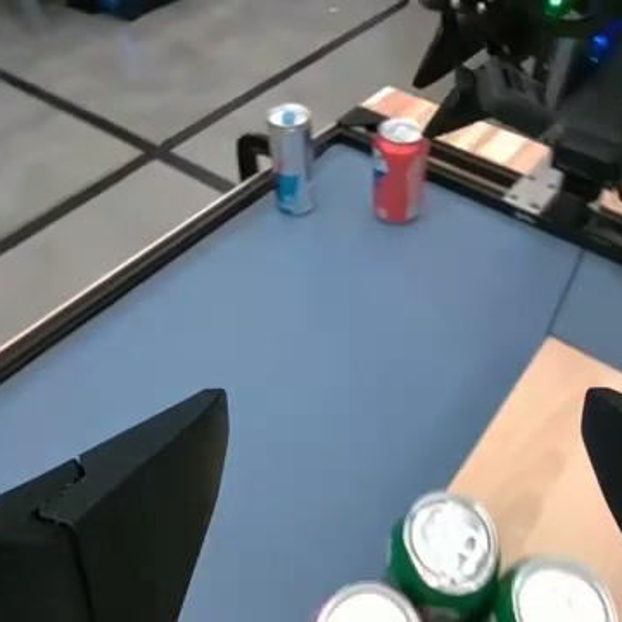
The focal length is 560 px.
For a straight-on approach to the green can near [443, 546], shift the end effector 3.8 centimeters right and 16.7 centimeters down.
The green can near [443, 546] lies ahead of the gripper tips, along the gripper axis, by 14.8 centimeters.
